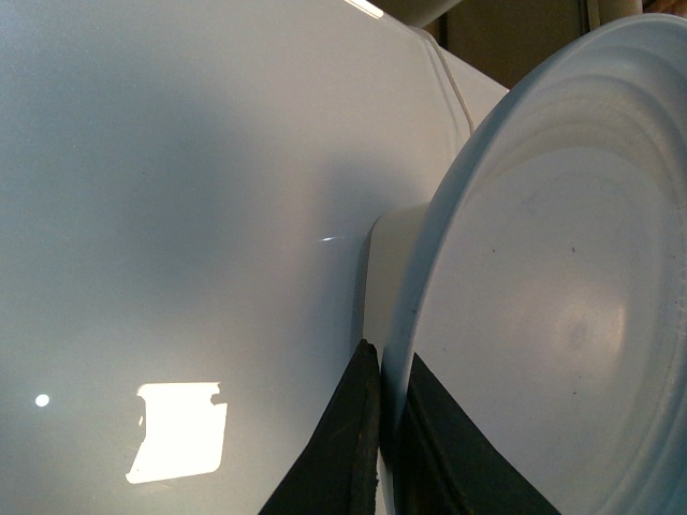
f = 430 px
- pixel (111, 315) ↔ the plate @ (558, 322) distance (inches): 12.1
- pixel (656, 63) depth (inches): 5.0
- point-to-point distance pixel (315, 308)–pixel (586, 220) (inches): 12.1
